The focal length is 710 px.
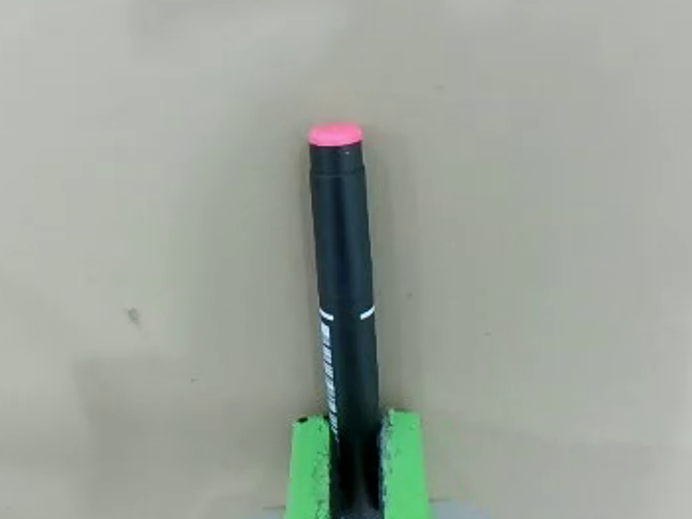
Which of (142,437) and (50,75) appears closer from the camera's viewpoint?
(50,75)

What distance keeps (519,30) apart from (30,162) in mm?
93

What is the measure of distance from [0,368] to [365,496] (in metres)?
0.086

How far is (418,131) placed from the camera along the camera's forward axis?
12.5 centimetres

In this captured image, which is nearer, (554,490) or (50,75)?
(50,75)

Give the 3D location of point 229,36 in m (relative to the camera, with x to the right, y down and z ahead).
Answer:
(-0.020, -0.039, 0.118)

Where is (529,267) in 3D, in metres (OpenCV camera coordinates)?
(0.035, 0.001, 0.135)

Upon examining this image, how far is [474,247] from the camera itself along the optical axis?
13.3 centimetres

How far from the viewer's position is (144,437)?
15.3cm

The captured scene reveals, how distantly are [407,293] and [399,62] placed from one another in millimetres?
44

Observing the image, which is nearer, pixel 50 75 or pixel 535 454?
pixel 50 75

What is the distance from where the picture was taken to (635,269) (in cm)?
13.5

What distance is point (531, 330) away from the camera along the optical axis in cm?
14.1

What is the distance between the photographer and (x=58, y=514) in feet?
0.540

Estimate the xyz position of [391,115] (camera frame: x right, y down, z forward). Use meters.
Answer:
(0.008, -0.025, 0.124)

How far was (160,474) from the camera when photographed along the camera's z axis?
158 millimetres

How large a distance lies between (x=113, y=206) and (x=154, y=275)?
0.016 m

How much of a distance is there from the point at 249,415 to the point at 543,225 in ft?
0.239

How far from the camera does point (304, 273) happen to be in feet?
0.447

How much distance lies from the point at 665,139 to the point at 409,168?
0.049 m

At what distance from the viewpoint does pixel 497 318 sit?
0.140m
